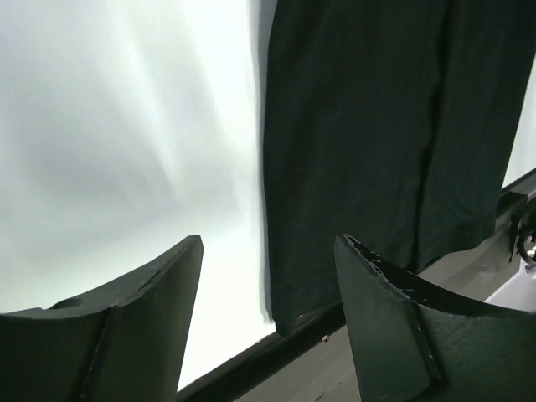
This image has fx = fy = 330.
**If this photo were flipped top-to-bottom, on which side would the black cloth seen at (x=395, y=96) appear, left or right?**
right

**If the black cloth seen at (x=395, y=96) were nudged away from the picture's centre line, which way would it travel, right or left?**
right

